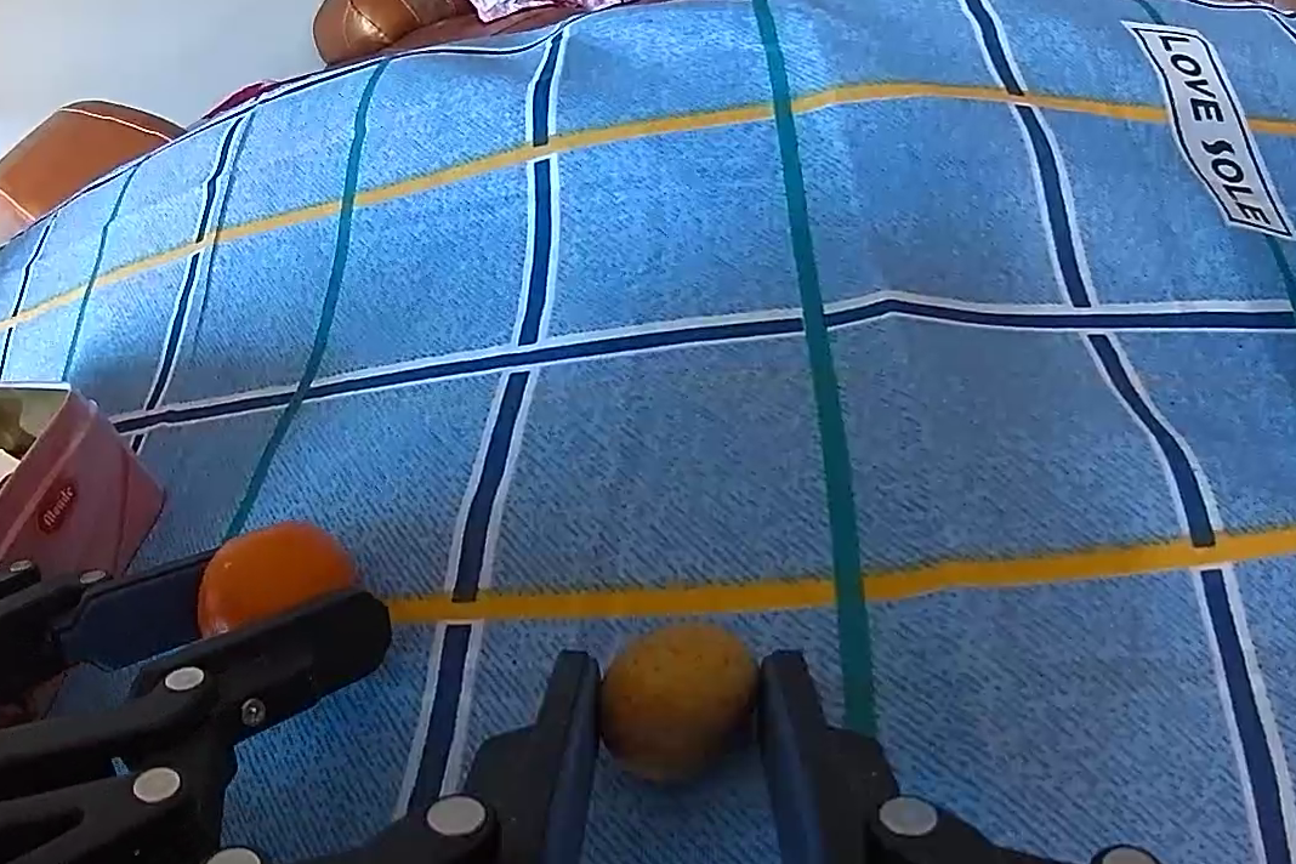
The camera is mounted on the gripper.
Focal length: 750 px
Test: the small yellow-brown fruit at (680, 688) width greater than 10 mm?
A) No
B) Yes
B
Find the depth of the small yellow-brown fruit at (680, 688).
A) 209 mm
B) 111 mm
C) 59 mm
B
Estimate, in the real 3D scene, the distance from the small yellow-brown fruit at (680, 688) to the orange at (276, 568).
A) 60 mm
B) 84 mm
B
